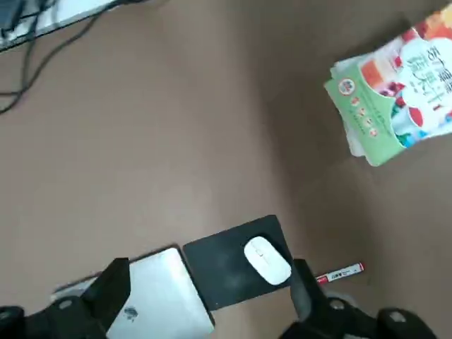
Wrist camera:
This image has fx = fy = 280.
Q1. For the white rounded mouse, is its width over 4.5 inches? Format: JSON
A1. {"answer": false}

Q2. Before I go further, how long is the white rounded mouse? Answer in inches. Format: JSON
A2. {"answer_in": 4.4}

Q3. At what distance from the camera does the white rounded mouse appear? Answer in inches. Format: JSON
A3. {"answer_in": 21.6}

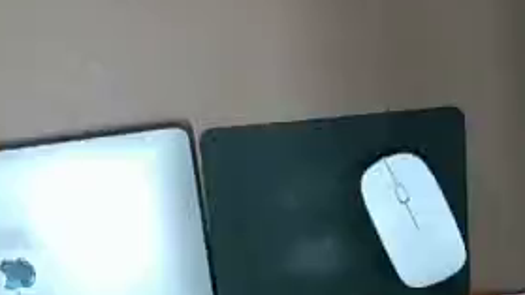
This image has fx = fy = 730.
Q4. At what distance from the camera does the silver-grey laptop appear? Answer in inches. Format: JSON
A4. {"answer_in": 23.0}

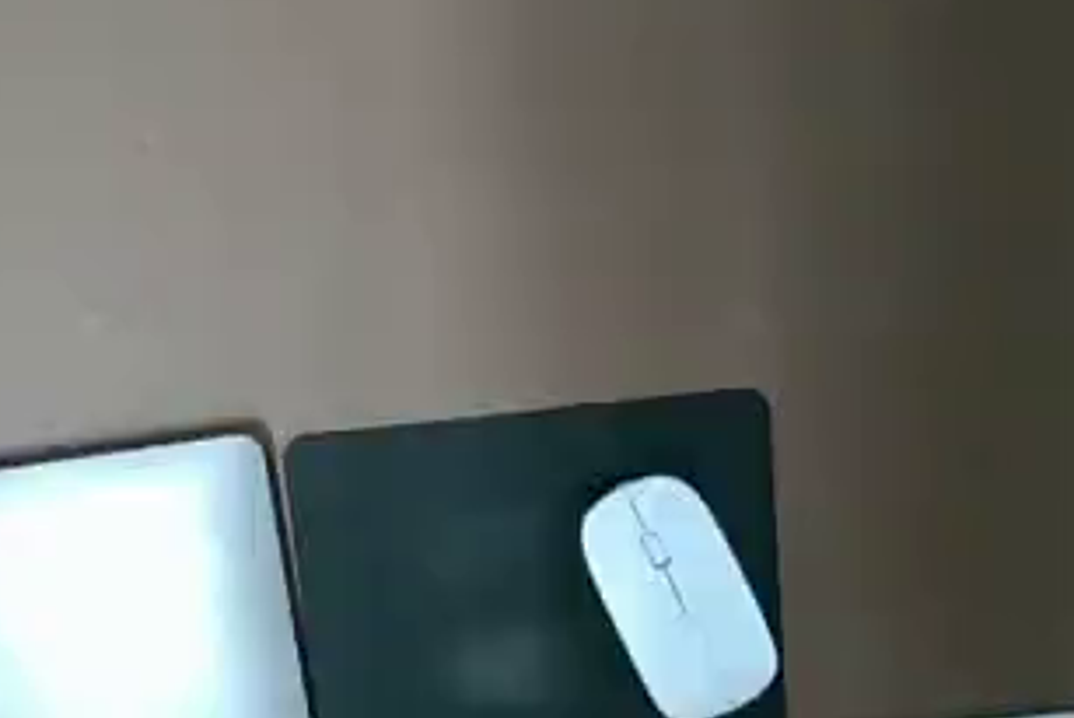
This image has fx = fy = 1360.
Q5. At what distance from the camera does the silver-grey laptop appear? Answer in inches. Format: JSON
A5. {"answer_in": 23.2}

